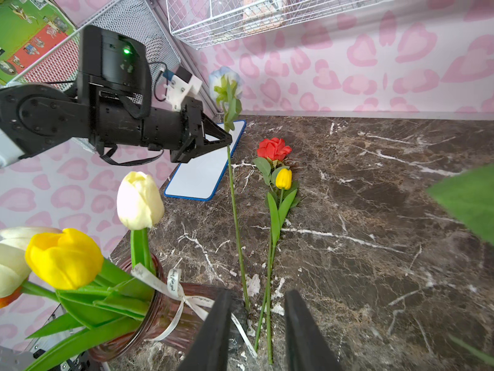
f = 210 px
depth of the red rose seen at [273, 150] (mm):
498
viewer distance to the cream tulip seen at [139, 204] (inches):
6.5
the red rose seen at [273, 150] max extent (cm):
8.2
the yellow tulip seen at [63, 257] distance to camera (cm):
13.0
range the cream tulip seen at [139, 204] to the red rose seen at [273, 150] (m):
0.372
